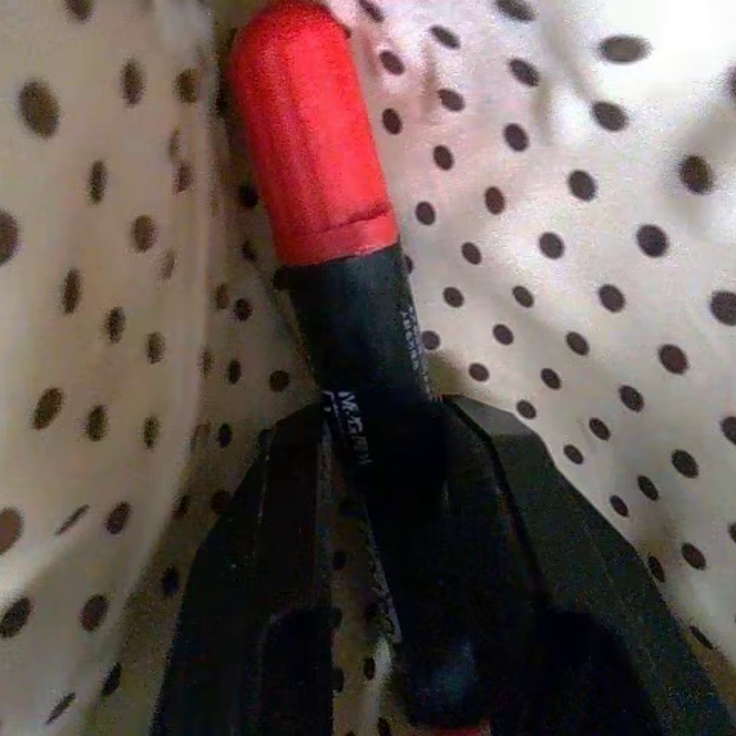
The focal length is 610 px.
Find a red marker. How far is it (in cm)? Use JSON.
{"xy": [304, 137], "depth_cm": 8.1}
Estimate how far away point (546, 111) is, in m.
0.08
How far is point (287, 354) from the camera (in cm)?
10.7
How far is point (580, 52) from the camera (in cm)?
7.6
